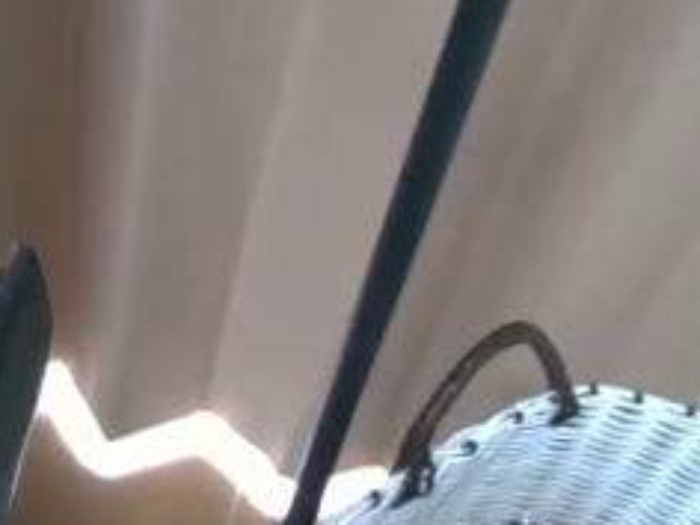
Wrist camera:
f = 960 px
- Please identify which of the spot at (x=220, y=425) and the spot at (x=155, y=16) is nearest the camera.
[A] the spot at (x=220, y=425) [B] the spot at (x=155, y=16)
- [B] the spot at (x=155, y=16)
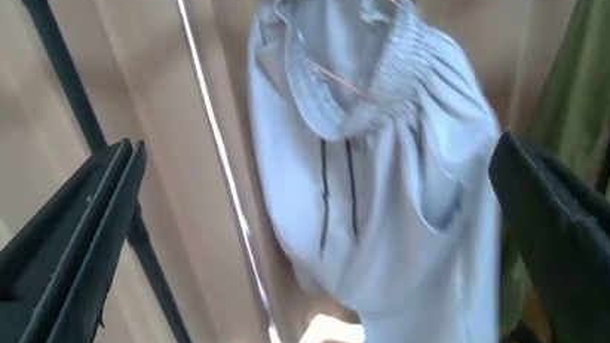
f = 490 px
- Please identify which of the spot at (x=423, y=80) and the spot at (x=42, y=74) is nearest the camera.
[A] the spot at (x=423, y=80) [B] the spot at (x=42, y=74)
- [A] the spot at (x=423, y=80)
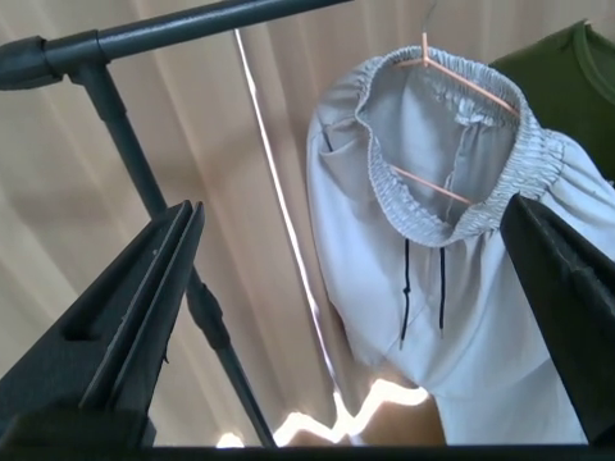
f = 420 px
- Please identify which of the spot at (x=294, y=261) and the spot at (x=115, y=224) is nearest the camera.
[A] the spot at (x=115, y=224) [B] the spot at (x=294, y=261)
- [A] the spot at (x=115, y=224)
